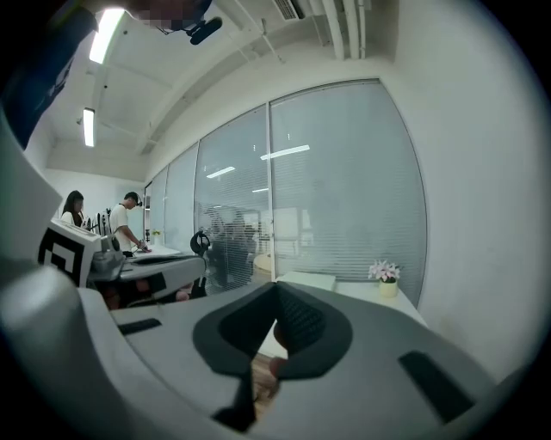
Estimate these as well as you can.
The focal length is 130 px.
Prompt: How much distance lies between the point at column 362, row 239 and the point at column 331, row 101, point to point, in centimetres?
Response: ~108.2 cm

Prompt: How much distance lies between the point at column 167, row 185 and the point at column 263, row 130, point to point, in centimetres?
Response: ~209.3 cm

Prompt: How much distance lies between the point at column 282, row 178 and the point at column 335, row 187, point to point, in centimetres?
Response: ~39.2 cm

